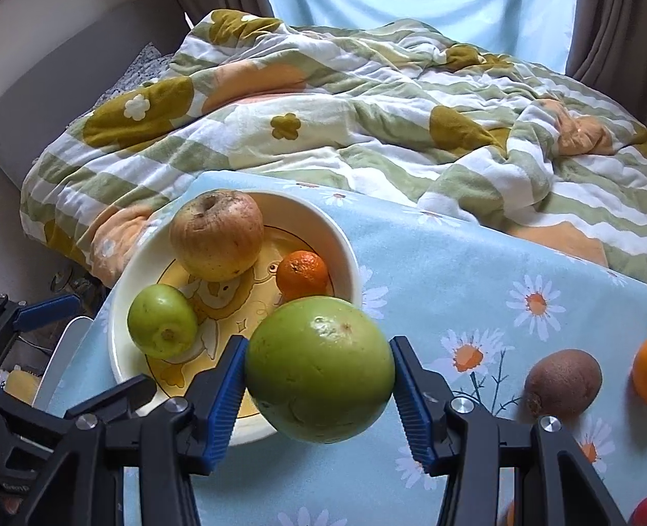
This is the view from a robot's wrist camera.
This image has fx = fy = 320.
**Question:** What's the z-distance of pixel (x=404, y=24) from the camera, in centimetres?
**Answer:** Around 87.6 centimetres

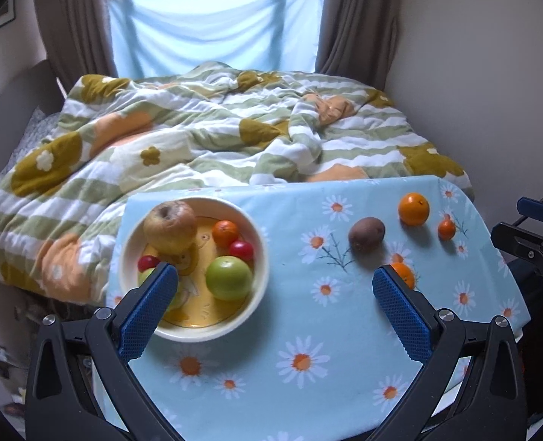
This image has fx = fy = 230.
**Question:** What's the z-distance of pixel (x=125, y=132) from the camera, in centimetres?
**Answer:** Around 66.3 centimetres

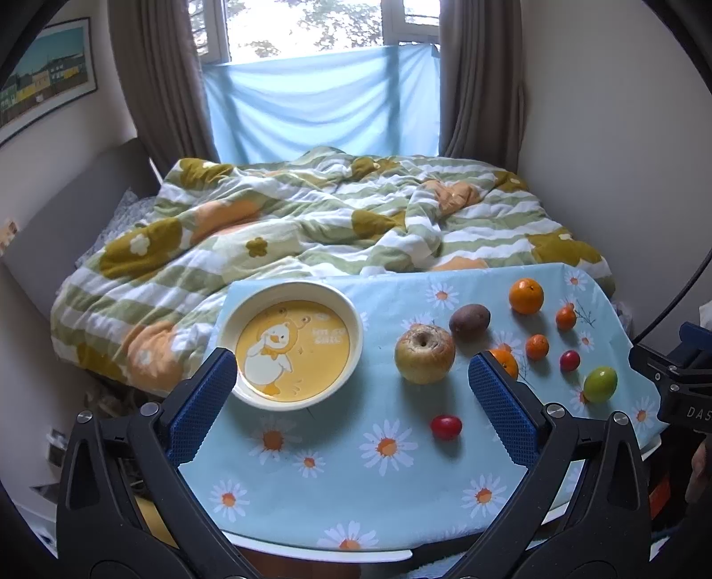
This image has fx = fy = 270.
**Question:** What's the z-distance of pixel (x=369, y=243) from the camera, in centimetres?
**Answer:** Around 80.2 centimetres

